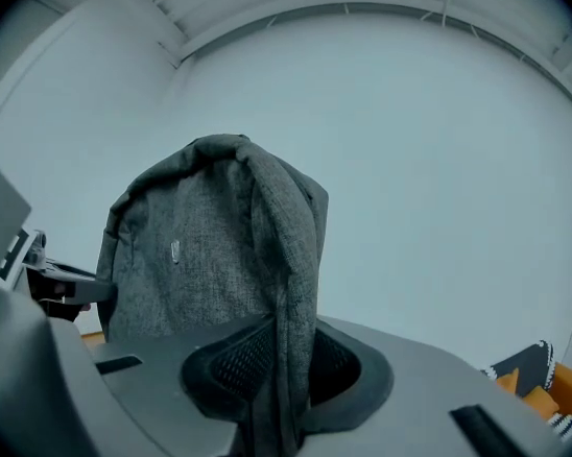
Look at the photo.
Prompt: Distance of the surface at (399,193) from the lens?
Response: 0.386 meters

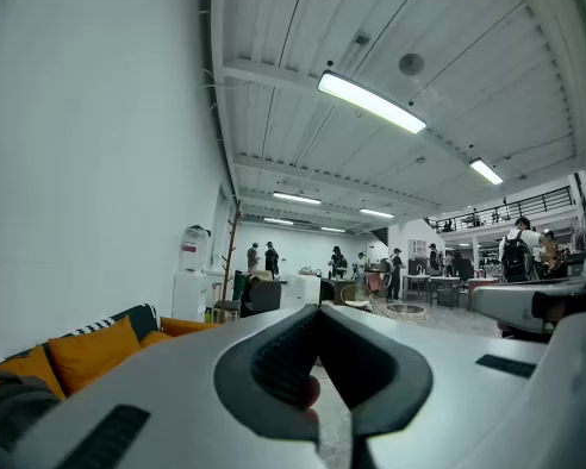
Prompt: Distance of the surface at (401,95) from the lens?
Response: 1.419 meters

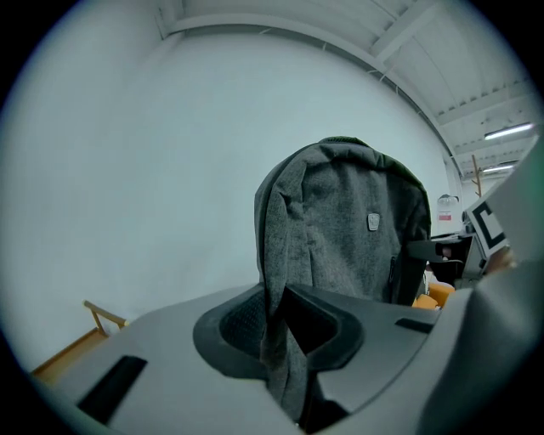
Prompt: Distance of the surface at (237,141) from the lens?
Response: 0.519 meters

